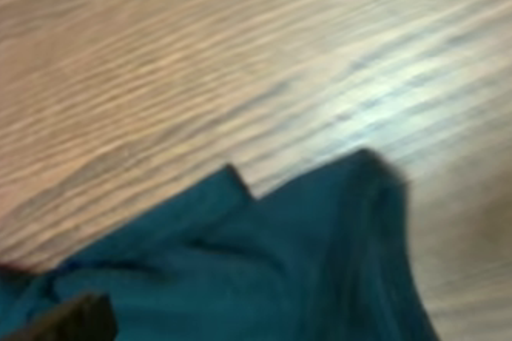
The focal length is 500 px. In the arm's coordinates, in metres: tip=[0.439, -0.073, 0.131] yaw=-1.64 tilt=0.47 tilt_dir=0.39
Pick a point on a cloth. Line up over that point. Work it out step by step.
Cloth: pixel (272, 320)
Going straight down, the gripper lands at: (387, 210)
Offset right in the image ≈ -0.055 m
Offset up in the image ≈ -0.056 m
Image right, in the arm's axes = (cos(yaw), sin(yaw)) = (cos(-1.64), sin(-1.64)) = (-0.069, -0.998)
Image up, in the arm's axes = (-sin(yaw), cos(yaw)) = (0.998, -0.069)
Move = offset right * image right + offset up * image up = -0.055 * (-0.069, -0.998) + (-0.056) * (0.998, -0.069) = (-0.052, 0.059) m
Target = tip + move = (0.439, -0.073) + (-0.052, 0.059) = (0.387, -0.014) m
Length of the move = sqrt((-0.052)^2 + 0.059^2) = 0.079 m
Lined up before the move (within 0.02 m)? 0.079 >= 0.02, so no
